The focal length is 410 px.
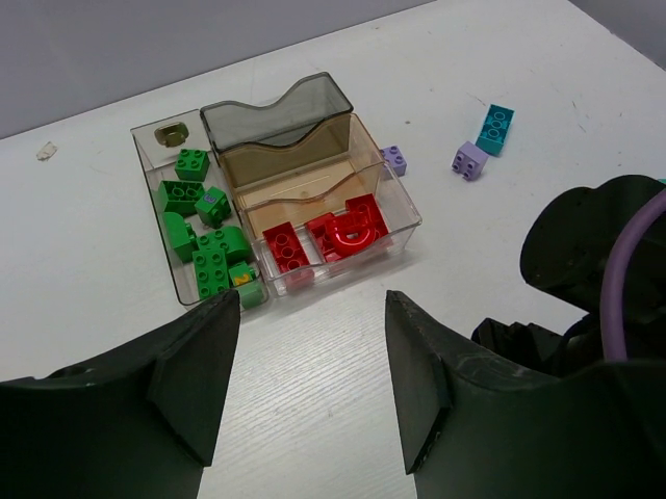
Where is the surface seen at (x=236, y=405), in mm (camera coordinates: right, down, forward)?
(-81, 141, 375)

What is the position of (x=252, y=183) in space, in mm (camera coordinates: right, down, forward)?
(-87, -84, 489)

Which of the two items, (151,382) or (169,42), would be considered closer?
(151,382)

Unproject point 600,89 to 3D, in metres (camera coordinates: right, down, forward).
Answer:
(0.388, -0.230, 0.568)

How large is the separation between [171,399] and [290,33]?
24.90 inches

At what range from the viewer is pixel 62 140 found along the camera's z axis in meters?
0.532

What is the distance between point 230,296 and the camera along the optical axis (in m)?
0.137

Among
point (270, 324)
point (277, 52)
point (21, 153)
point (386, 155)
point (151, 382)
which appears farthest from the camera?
point (277, 52)

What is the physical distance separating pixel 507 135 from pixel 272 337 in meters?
0.394

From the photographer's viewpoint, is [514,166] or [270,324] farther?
[514,166]

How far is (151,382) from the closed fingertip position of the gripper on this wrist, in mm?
79

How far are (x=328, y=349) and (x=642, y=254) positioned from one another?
0.277 meters

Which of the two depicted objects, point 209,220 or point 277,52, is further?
point 277,52

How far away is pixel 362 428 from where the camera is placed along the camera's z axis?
14.35 inches

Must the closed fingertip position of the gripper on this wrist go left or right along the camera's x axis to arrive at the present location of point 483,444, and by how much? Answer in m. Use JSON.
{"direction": "right", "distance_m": 0.029}

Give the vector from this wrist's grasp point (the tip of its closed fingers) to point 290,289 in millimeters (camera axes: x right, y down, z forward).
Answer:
(-30, 20, 268)

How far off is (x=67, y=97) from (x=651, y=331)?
2.133 feet

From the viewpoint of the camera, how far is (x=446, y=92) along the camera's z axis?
56.9 cm

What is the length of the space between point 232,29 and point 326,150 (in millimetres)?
236

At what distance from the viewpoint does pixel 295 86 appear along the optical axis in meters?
0.493

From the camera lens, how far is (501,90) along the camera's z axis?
56.9cm

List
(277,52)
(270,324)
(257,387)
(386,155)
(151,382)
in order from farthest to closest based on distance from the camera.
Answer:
1. (277,52)
2. (386,155)
3. (270,324)
4. (257,387)
5. (151,382)

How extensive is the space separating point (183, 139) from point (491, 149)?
0.377 meters

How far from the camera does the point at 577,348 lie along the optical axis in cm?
25.0

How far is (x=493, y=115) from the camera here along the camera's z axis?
52.9cm

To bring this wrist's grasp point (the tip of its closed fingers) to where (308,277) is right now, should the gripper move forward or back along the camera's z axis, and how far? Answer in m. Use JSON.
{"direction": "forward", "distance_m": 0.253}

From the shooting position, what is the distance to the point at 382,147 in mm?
521
